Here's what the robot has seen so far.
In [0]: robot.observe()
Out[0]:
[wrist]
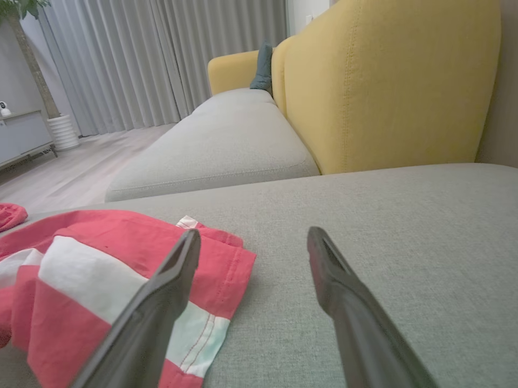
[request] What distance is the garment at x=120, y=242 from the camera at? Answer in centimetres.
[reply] 21.0 cm.
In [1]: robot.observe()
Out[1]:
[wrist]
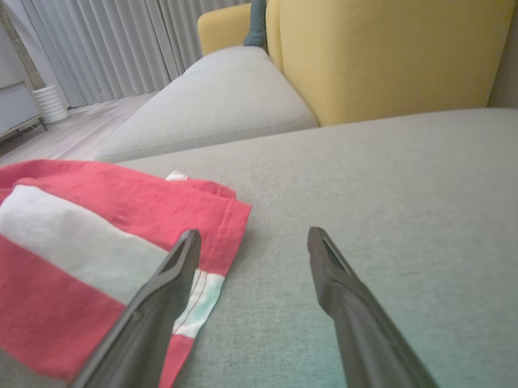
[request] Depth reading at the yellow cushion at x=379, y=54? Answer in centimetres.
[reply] 48.2 cm.
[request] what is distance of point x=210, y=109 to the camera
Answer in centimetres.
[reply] 67.2 cm.
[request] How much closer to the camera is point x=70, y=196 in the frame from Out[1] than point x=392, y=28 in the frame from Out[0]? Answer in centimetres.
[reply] 29.9 cm.
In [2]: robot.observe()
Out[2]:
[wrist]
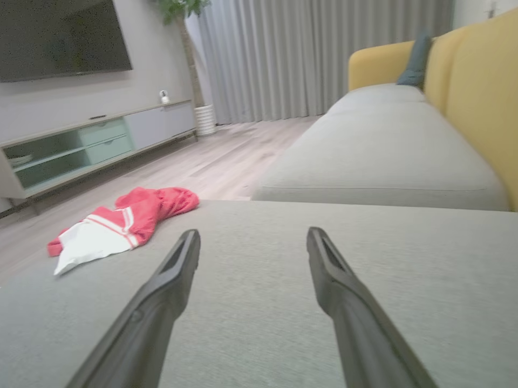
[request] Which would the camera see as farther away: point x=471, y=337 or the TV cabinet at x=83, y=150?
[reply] The TV cabinet at x=83, y=150.
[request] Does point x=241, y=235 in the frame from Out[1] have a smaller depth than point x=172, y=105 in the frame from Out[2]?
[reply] Yes.
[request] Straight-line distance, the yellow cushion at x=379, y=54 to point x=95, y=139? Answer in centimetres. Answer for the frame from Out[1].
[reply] 219.1 cm.
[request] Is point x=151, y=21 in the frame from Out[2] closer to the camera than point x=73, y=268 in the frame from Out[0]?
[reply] No.
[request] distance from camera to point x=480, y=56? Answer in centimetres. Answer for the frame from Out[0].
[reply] 48.6 cm.
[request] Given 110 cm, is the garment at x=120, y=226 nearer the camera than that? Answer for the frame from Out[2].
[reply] Yes.
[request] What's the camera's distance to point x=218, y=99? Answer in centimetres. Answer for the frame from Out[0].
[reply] 212.1 cm.
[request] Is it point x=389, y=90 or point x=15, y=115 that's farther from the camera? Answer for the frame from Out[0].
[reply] Point x=15, y=115.
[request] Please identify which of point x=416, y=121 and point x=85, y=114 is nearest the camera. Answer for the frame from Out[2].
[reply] Point x=416, y=121.
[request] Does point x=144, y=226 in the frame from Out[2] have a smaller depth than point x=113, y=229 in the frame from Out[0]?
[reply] No.
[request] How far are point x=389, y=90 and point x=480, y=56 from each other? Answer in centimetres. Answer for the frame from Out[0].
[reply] 16.3 cm.
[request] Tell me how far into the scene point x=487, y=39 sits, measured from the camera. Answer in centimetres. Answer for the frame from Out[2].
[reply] 83.2 cm.
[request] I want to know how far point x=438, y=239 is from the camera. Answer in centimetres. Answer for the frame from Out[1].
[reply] 18.4 cm.
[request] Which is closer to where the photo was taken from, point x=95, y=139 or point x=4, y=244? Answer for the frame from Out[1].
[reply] Point x=4, y=244.
